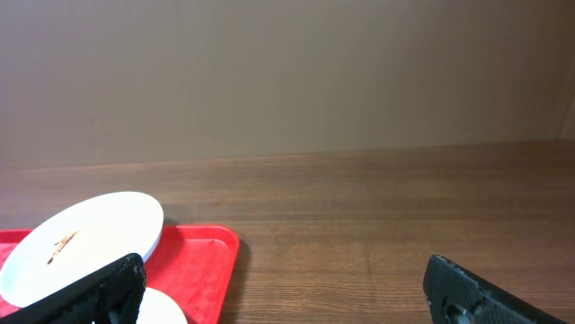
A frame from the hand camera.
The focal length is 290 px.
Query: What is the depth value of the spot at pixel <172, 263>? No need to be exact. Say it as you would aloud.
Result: Three hundred fifty-six millimetres
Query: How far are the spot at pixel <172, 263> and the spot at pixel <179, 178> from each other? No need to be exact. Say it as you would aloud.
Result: Two hundred thirty-five millimetres
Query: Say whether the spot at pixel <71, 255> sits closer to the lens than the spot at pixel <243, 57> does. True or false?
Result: True
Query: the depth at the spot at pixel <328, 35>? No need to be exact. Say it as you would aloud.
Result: Five hundred seven millimetres
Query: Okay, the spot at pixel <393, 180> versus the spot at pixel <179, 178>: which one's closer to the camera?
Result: The spot at pixel <393, 180>
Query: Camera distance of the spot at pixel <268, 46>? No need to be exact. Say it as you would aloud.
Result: Five hundred twenty-two millimetres
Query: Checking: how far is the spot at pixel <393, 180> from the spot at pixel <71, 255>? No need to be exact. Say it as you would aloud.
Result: Four hundred eighty-two millimetres
